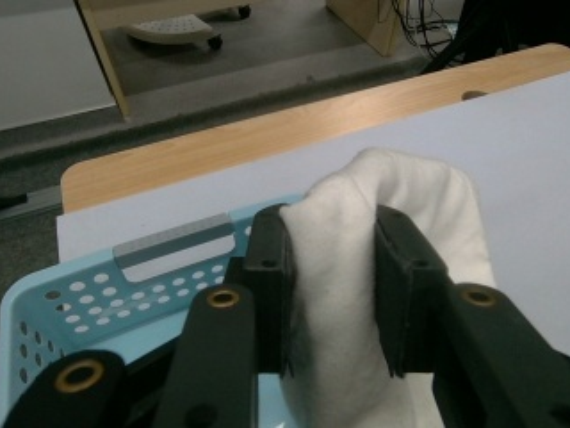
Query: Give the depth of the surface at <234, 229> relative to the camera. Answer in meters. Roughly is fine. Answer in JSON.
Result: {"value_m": 0.28}
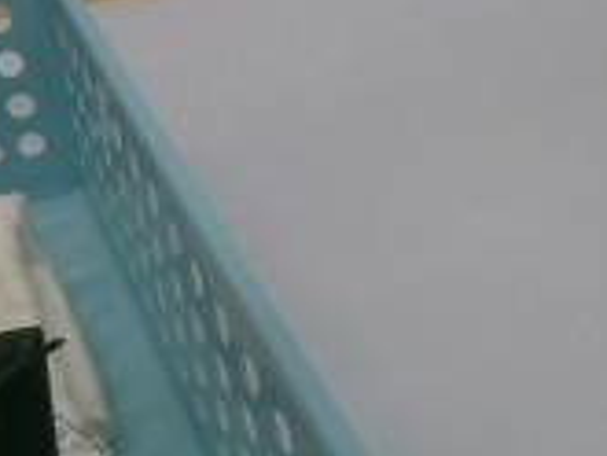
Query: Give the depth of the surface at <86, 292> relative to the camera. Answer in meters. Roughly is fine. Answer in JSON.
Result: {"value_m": 0.26}
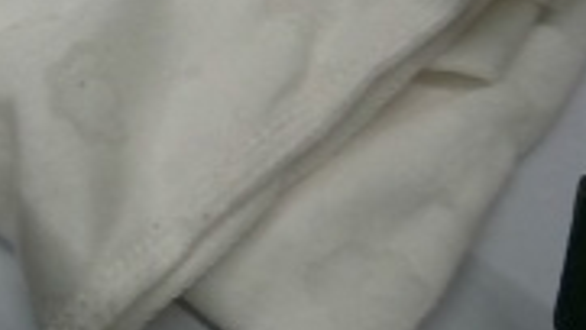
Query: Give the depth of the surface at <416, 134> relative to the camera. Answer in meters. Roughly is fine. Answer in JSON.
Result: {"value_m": 0.14}
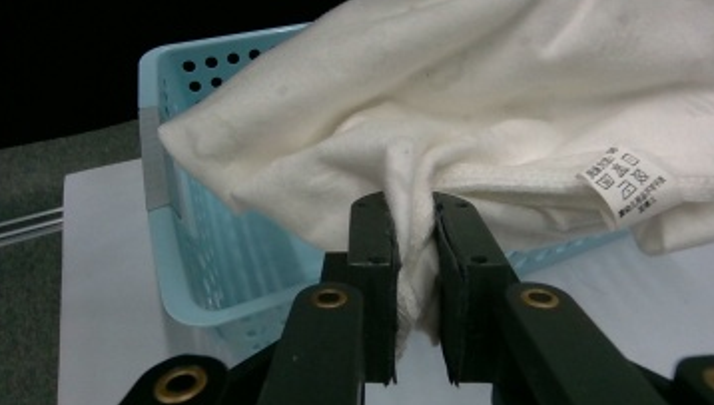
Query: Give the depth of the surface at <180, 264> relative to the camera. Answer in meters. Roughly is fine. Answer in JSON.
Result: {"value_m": 0.18}
